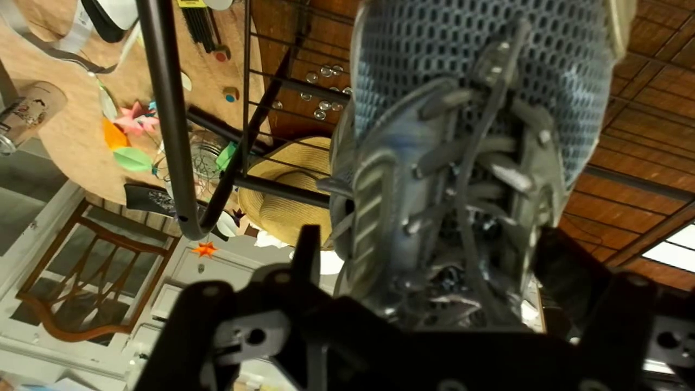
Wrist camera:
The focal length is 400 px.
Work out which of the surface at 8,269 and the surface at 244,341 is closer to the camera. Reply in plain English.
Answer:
Of the two, the surface at 8,269 and the surface at 244,341, the one nearest the camera is the surface at 244,341.
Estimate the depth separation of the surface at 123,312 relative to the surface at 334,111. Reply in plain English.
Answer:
The depth of the surface at 123,312 exceeds that of the surface at 334,111 by 39.9 inches.
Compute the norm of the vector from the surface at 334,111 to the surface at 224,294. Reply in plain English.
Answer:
From the surface at 334,111 to the surface at 224,294 it is 23.8 inches.
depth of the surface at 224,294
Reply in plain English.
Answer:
From the lens, the surface at 224,294 is about 4.2 inches away.
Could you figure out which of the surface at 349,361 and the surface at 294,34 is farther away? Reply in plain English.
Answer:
Measured from the camera, the farther of the surface at 349,361 and the surface at 294,34 is the surface at 294,34.
